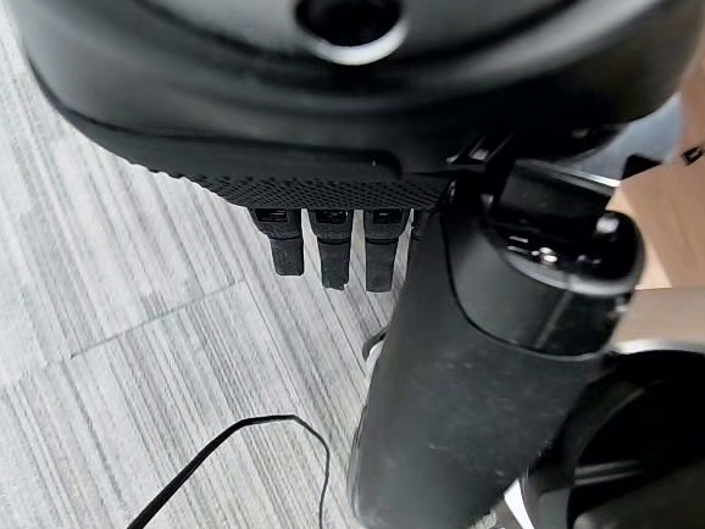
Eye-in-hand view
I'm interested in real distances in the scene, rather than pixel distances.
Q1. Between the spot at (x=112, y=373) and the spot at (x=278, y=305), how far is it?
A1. I get 29.2 cm.

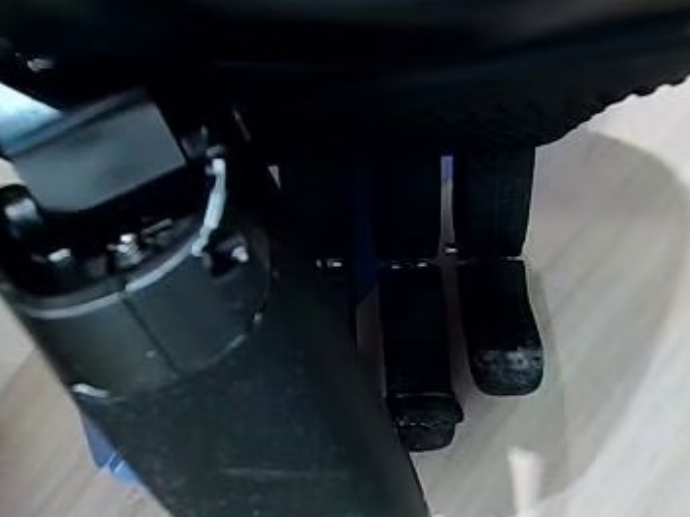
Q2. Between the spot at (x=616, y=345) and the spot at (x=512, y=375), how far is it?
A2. I get 2.2 cm.

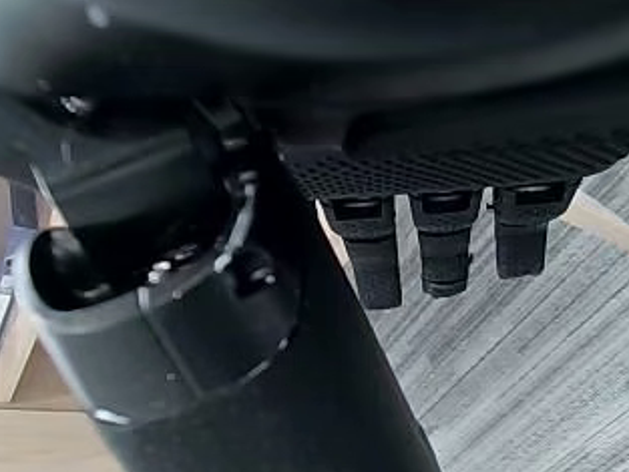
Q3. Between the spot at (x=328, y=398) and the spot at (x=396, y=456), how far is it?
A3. I get 1.2 cm.

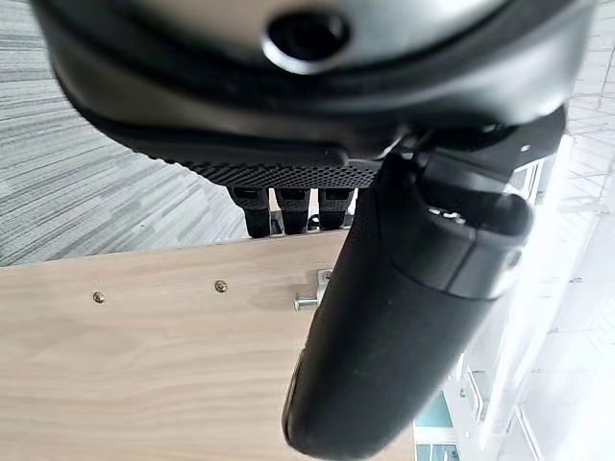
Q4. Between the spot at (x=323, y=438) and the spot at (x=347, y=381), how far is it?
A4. I get 2.2 cm.

